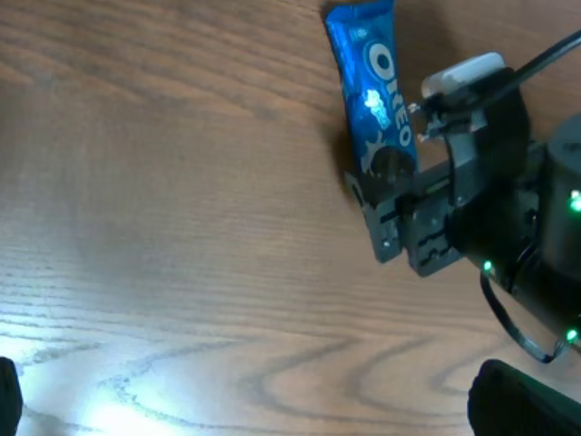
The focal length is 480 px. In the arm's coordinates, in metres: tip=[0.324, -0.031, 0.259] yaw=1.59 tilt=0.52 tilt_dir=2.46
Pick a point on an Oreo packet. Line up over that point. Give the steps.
Oreo packet: pixel (359, 22)
Spot straight below the gripper: (113, 240)
Offset right in the picture ≈ 0.186 m
Offset up in the picture ≈ 0.172 m
Picture right, in the arm's axes = (cos(yaw), sin(yaw)) = (cos(1.59), sin(1.59)) = (-0.019, 1.000)
Picture up, in the arm's axes = (-sin(yaw), cos(yaw)) = (-1.000, -0.019)
Move = offset right × picture right + offset up × picture up = 0.186 × (-0.019, 1.000) + 0.172 × (-1.000, -0.019) = (-0.176, 0.183) m
Goal = tip + move = (0.324, -0.031) + (-0.176, 0.183) = (0.148, 0.152) m
Distance to move = √((-0.176)² + 0.183²) = 0.254 m
Lined up before the move (within 0.02 m)? 0.254 ≥ 0.02, so no
